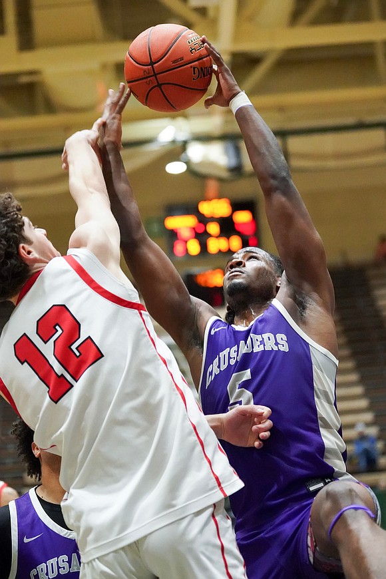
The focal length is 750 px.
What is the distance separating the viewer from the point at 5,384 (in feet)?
9.83

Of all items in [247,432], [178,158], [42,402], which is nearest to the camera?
[42,402]

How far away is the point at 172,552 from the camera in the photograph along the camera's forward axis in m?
2.55

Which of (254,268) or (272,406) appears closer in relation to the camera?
(272,406)

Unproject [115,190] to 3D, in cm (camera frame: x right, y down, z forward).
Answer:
(-44, -56, 422)

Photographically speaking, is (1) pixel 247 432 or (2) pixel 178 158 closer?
(1) pixel 247 432

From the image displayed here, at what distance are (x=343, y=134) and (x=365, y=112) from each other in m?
1.69

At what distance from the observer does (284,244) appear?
150 inches

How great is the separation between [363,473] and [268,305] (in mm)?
8605

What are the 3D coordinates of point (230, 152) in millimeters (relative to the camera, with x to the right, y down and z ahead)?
(655, -2393, 13070)

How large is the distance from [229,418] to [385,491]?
577 centimetres

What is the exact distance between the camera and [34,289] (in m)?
2.94

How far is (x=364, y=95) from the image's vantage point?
13742 millimetres

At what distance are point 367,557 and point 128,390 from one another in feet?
3.28

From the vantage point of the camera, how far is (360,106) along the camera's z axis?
15.4 metres

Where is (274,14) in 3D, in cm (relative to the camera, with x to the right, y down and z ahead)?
(123, -416, 1135)

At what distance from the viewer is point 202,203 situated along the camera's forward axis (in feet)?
47.3

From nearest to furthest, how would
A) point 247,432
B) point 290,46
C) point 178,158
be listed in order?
point 247,432 < point 290,46 < point 178,158

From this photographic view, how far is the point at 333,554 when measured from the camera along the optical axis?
2.89m

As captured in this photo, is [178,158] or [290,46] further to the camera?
[178,158]

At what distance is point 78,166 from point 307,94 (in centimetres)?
1092

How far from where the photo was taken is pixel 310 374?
3.62 metres

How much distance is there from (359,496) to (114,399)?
994 millimetres
